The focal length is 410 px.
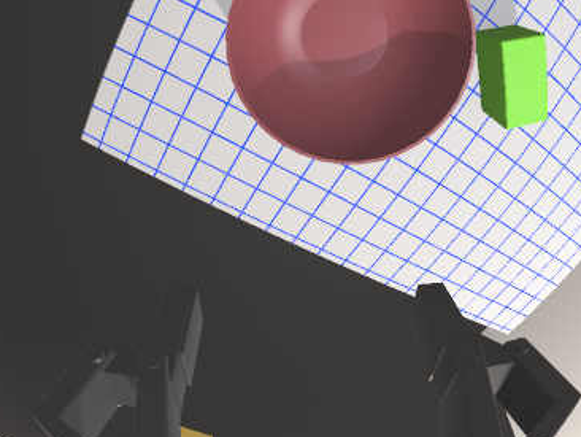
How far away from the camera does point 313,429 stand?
244.6 centimetres

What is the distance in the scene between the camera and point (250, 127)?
0.364 meters

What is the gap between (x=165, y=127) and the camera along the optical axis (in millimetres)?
363

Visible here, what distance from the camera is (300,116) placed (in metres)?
0.330

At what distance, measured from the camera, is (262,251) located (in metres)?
1.622

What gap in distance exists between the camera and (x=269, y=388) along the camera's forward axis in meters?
2.158

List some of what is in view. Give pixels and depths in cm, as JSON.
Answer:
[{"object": "block", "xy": [513, 75], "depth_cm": 28.5}, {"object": "bowl", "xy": [351, 40], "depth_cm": 31.8}]

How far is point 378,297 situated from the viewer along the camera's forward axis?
69.93 inches

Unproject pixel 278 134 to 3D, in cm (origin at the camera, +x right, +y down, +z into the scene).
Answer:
(-0.9, -6.4, 30.7)

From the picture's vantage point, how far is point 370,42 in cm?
31.9
